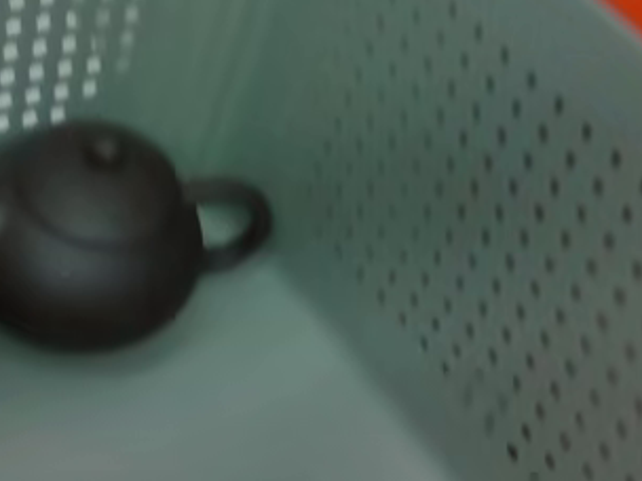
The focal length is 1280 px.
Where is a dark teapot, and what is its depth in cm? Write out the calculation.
Pixel: (74, 224)
Opposite edges: (51, 130), (161, 325)
Span in pixels = √((161 - 51)² + (325 - 130)²) = 224 px
Physical span ≈ 7.0 cm
Distance = focal length · physical span / span in pixels = 1280 · 7.0 / 224 = 40.0 cm
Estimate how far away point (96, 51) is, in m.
0.422
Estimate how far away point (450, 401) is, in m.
0.389
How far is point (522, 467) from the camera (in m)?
0.370
